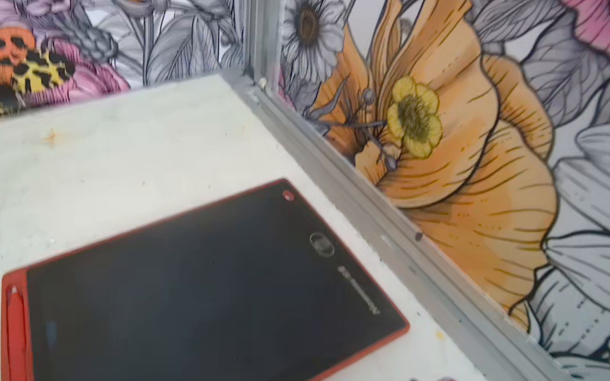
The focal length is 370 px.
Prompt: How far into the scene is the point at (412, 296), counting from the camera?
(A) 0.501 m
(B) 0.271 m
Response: (B) 0.271 m

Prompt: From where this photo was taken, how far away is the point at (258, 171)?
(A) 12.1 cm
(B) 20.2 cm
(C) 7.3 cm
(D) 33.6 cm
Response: (D) 33.6 cm

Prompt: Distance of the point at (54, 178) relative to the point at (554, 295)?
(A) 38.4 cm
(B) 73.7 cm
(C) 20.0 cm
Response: (A) 38.4 cm

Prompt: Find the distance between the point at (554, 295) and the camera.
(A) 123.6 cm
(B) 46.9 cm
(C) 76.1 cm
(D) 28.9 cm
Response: (D) 28.9 cm

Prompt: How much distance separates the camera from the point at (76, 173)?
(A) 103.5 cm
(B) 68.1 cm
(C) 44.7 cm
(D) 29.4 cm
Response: (D) 29.4 cm

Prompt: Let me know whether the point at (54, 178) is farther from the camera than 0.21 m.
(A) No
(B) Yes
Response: (B) Yes

